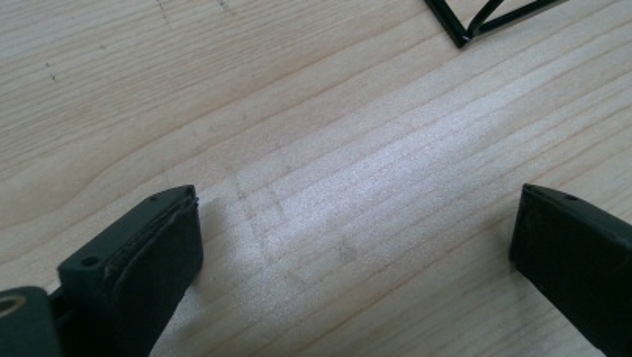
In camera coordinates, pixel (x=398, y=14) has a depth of 0.12 meters.
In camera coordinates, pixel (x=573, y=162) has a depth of 0.11 meters.
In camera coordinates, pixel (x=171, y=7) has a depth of 0.13 meters.
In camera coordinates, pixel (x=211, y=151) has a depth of 0.11 meters.
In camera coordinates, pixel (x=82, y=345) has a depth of 0.06 meters.
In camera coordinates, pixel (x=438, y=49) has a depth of 0.12 meters.
